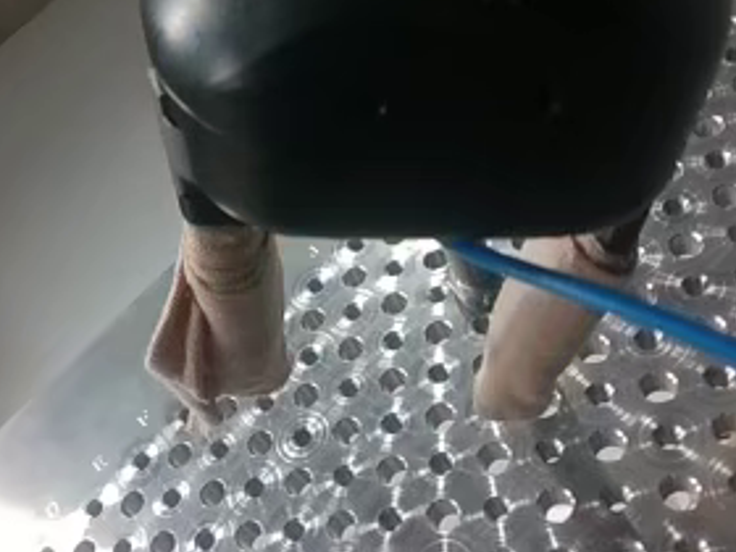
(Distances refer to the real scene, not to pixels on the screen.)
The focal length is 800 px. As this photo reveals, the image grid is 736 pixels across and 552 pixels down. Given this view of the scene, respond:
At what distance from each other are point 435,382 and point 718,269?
8.1 cm

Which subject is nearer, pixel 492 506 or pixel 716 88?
pixel 492 506

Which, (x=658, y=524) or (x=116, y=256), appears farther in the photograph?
(x=116, y=256)

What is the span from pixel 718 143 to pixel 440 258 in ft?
0.288

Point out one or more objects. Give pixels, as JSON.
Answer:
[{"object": "cable", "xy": [708, 343]}]

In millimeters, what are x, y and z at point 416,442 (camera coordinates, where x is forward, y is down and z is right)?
(217, 46, 13)

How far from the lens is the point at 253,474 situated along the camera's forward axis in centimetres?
23.1

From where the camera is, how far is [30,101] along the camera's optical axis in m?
1.928

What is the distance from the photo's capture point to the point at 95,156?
1671mm

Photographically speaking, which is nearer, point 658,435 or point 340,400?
point 658,435

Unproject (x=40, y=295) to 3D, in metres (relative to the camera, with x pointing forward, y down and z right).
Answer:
(1.460, 0.036, -0.603)

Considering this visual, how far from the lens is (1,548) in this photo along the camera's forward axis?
250 mm

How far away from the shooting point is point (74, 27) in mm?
2074

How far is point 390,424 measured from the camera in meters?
0.225

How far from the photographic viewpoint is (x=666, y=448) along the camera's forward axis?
192 millimetres

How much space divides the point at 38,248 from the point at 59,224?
0.203 feet

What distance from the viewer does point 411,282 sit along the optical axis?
0.829ft

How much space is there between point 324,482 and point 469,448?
4.2 centimetres
